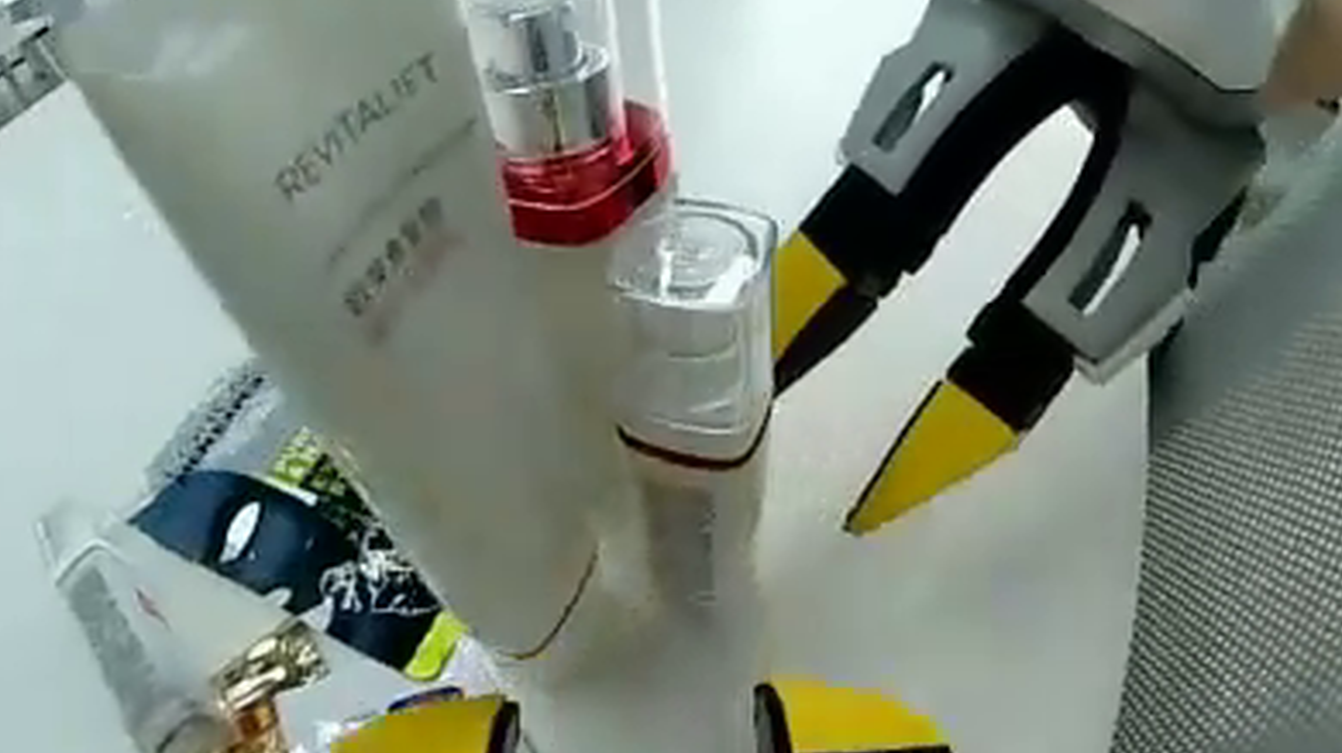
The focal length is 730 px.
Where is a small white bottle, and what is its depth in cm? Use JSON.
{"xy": [693, 269], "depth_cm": 12.2}
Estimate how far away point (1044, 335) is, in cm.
13.4
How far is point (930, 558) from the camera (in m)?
0.202
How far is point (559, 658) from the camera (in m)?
0.178
